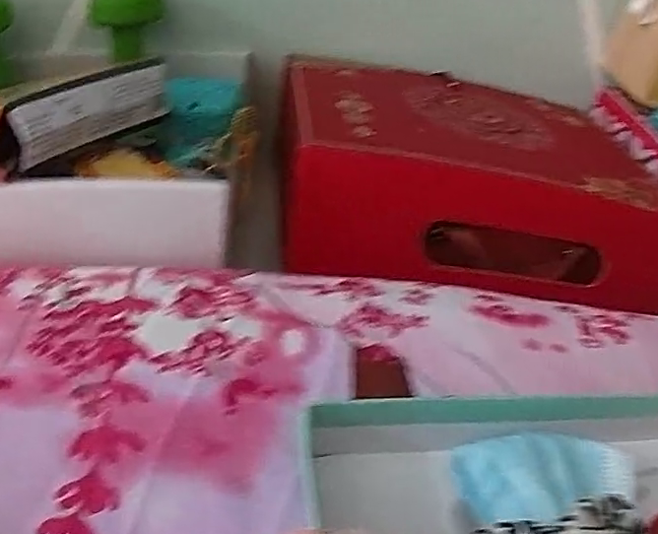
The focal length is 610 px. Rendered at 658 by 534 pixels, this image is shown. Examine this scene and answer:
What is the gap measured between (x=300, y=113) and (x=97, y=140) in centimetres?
14.7

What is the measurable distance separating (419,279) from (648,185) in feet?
0.81

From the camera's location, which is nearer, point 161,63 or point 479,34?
point 161,63

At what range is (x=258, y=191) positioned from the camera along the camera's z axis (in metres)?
0.53

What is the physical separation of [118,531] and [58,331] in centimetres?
11.9

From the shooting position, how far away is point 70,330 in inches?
11.10

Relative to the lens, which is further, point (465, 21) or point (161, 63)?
point (465, 21)

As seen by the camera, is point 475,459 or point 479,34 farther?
point 479,34

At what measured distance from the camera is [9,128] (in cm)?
32.1

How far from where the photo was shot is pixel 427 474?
239 millimetres

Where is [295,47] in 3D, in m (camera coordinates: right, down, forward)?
(-0.034, -0.235, 0.613)

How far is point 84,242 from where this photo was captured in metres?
0.35

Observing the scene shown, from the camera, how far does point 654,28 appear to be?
52.6cm

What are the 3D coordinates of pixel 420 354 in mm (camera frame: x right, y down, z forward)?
(46, 43, 303)

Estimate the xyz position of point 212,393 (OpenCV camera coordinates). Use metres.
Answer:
(-0.052, 0.055, 0.262)

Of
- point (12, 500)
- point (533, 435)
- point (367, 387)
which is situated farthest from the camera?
point (367, 387)

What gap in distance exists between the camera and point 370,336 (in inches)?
12.16

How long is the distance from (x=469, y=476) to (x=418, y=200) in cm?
22.9

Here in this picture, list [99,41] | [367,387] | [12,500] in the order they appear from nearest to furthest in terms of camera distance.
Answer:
1. [12,500]
2. [367,387]
3. [99,41]

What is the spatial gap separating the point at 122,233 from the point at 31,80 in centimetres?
35.4

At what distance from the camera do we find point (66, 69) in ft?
1.92

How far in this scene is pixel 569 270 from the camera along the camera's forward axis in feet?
1.48

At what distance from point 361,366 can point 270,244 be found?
0.19 metres
